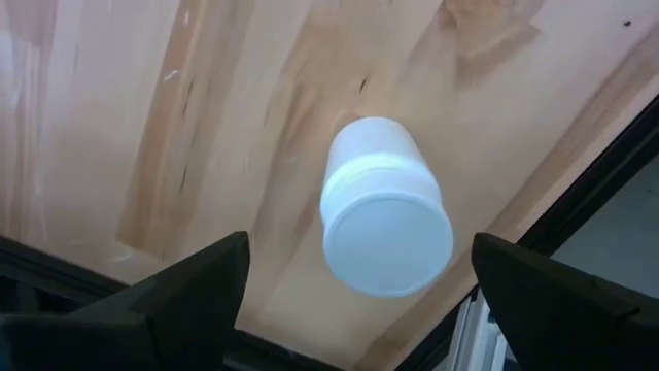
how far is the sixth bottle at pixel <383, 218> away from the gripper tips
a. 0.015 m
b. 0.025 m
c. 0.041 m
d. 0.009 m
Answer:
b.
